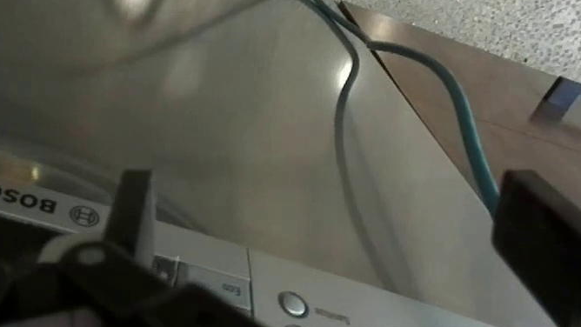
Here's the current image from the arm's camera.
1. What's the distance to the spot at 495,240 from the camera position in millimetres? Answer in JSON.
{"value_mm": 171}
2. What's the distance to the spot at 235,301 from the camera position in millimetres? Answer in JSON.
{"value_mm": 242}
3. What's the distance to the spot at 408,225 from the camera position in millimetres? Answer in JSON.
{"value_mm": 399}
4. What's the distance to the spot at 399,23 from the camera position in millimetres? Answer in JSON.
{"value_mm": 901}
